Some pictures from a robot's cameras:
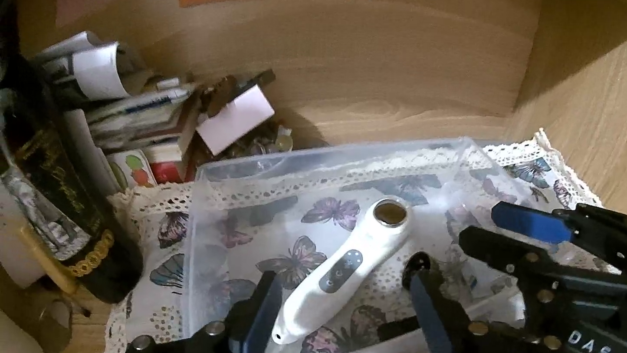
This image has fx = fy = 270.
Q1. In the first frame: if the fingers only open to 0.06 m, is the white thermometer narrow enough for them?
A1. Yep.

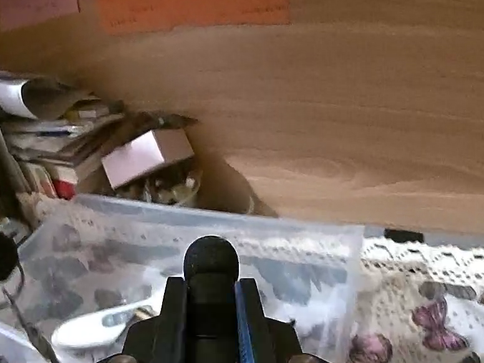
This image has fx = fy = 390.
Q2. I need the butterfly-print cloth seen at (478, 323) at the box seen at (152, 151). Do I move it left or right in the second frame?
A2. left

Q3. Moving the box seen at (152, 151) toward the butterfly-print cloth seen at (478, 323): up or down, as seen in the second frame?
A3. down

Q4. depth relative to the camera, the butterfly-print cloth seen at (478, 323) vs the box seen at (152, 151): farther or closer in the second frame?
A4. closer

